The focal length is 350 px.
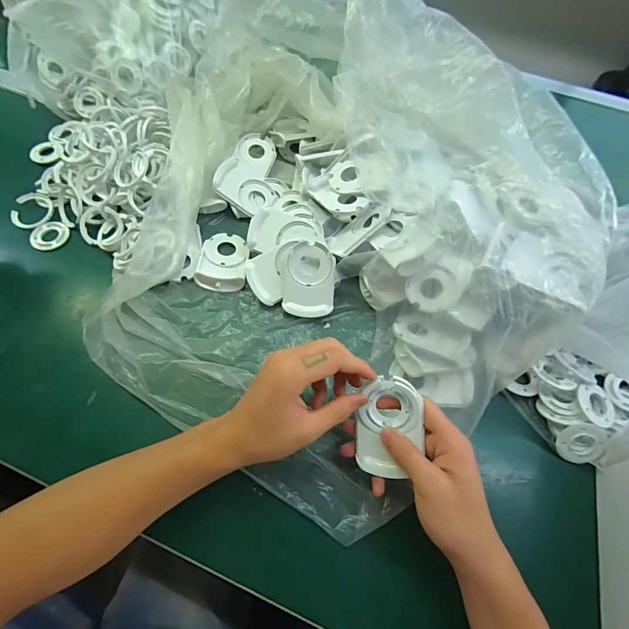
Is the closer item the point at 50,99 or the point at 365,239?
the point at 365,239

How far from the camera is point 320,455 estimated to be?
0.326 meters

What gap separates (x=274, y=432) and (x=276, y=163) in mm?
420

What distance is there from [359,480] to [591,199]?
1.235 ft

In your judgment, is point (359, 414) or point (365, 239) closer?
point (359, 414)

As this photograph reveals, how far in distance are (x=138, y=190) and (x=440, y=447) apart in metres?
0.443

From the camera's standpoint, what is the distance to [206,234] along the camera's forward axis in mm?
463

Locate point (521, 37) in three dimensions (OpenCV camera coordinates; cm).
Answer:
(103.1, -137.9, 171.9)

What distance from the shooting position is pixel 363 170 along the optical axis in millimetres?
423

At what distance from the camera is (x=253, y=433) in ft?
0.868

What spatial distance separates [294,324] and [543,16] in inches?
85.59

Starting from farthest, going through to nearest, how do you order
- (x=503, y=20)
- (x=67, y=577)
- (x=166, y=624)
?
(x=503, y=20) → (x=166, y=624) → (x=67, y=577)

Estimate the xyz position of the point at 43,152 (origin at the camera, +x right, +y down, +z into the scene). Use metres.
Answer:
(-0.406, -0.243, 0.517)

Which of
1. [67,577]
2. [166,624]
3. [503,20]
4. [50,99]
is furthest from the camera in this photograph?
[503,20]

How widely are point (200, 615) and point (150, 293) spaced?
391 mm

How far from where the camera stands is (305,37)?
0.503m

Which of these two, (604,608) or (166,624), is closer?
(604,608)

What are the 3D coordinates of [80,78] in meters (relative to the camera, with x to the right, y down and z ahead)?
(-0.355, -0.359, 0.525)

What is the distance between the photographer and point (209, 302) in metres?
0.407

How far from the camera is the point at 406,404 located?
29.0 centimetres

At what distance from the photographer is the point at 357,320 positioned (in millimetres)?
412

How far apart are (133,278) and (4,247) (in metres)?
0.253

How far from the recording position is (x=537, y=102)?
40.9 centimetres
